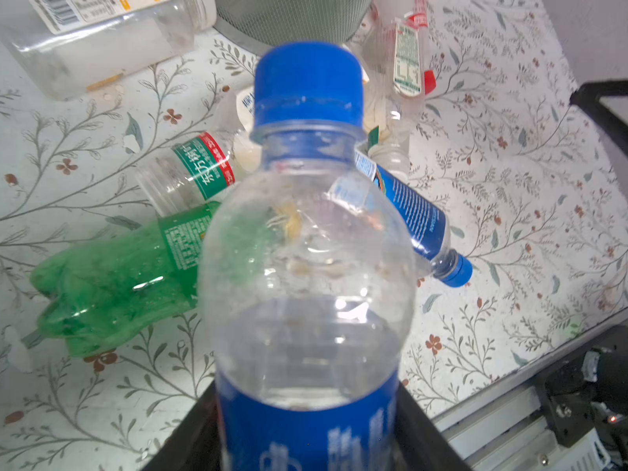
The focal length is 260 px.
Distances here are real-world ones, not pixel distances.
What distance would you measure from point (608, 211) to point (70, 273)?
2.216ft

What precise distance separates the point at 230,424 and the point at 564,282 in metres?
0.464

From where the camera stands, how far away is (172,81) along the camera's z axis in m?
0.237

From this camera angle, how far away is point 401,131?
257 millimetres

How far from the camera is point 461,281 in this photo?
249mm

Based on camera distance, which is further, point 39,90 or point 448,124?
point 448,124

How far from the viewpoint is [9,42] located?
15.7 cm

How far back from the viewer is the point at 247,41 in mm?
261

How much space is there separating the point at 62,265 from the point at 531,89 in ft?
2.042

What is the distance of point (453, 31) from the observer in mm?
401

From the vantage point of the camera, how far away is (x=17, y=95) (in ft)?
0.635

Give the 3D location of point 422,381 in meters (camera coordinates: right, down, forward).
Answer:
(0.105, 0.132, 0.260)

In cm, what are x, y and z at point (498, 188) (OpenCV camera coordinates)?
(24.5, -5.8, 35.8)

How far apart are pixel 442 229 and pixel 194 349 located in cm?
21.6

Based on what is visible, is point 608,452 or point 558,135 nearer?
point 608,452

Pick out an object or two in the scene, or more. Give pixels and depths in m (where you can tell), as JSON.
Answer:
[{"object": "crushed green bottle", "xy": [115, 281], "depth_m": 0.145}, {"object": "clear blue-capped bottle", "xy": [307, 253]}]

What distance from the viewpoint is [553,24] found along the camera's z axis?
1.809 ft

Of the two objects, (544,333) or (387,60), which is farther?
(544,333)
